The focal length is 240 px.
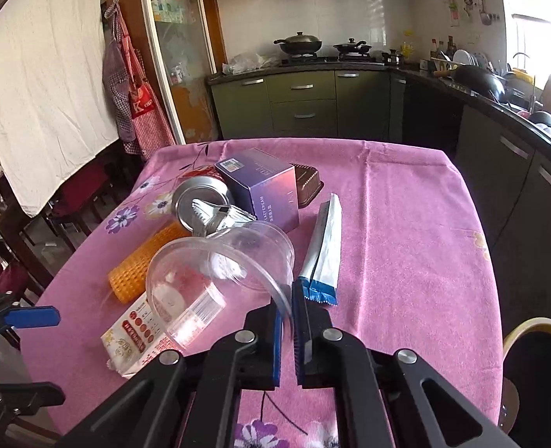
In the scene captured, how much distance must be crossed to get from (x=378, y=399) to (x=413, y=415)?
1.2cm

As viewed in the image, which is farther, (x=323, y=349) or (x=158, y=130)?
(x=158, y=130)

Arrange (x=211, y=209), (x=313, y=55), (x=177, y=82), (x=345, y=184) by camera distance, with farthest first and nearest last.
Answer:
1. (x=313, y=55)
2. (x=177, y=82)
3. (x=345, y=184)
4. (x=211, y=209)

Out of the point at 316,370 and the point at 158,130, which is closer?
the point at 316,370

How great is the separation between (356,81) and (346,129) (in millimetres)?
379

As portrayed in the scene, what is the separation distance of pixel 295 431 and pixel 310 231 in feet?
0.67

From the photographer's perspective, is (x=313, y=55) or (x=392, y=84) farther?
(x=313, y=55)

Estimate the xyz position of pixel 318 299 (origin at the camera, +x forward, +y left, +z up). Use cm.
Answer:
(19.1, -3.6, -6.3)

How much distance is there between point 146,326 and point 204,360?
0.444 ft

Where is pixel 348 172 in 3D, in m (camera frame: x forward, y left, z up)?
(0.354, -0.112, 0.081)

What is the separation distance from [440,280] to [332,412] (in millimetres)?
157

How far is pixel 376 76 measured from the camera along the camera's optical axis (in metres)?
1.33

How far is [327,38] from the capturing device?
1.56 metres

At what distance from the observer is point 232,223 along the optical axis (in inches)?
7.75

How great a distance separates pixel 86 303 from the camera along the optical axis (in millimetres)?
228

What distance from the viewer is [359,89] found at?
141.3 centimetres

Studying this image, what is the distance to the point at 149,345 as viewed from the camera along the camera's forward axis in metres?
0.15

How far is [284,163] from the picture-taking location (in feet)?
0.78

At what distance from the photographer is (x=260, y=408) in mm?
137

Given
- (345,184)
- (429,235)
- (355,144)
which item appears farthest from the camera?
(355,144)

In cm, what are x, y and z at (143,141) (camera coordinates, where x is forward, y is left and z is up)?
(115.6, 74.7, 47.0)

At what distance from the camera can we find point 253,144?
0.43 meters

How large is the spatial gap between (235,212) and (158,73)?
1.19m
